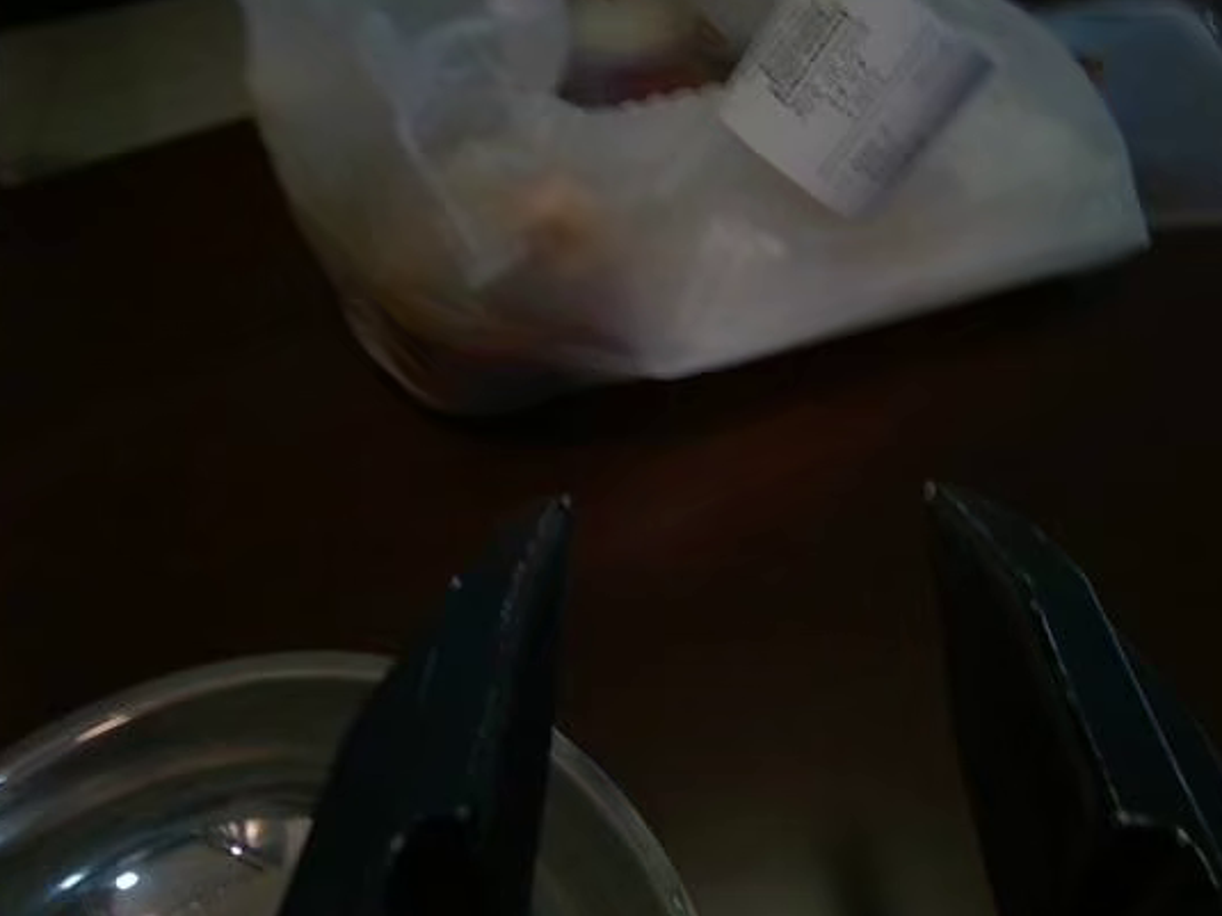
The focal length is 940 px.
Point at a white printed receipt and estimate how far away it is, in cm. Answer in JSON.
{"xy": [857, 58], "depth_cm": 23.7}
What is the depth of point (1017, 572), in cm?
8.5
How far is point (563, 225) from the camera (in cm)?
24.7
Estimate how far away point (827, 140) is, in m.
0.244
